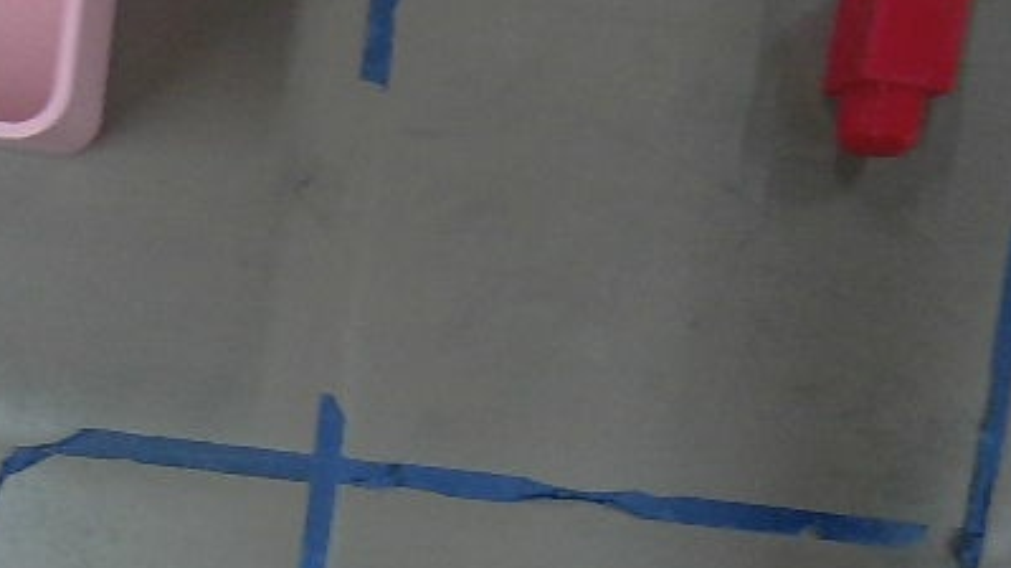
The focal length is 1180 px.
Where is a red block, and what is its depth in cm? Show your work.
Location: (900, 16)
Edges: (832, 51), (957, 74)
Size in the image = sqrt((957 - 832)^2 + (74 - 51)^2) = 127 px
Actual size ≈ 4.0 cm
Distance = focal length * actual size / size in the image = 1180 * 4.0 / 127 = 37.2 cm
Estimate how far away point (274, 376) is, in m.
0.41
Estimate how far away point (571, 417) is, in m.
0.42
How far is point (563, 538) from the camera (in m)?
0.42
